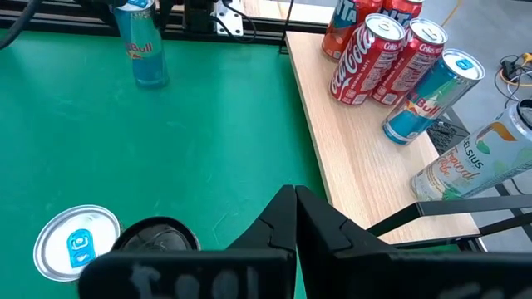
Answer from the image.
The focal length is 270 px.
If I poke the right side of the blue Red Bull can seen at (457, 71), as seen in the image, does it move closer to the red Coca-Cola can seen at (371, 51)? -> yes
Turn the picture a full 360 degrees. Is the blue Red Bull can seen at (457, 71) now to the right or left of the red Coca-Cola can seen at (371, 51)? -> right
